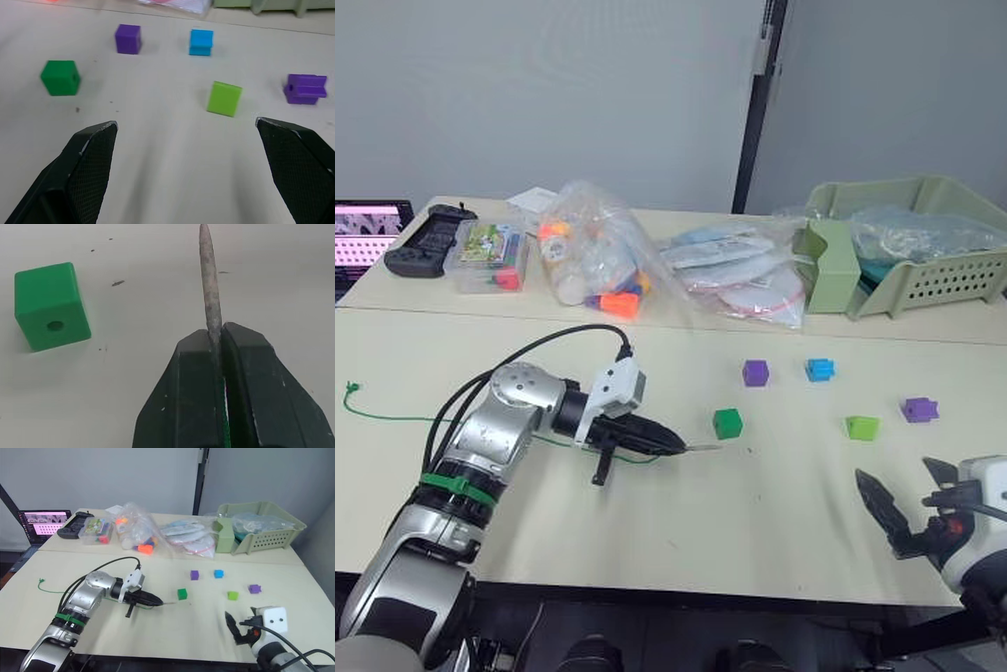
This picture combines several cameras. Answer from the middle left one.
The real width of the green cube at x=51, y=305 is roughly 2.9 cm.
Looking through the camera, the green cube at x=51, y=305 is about 15.5 cm away.
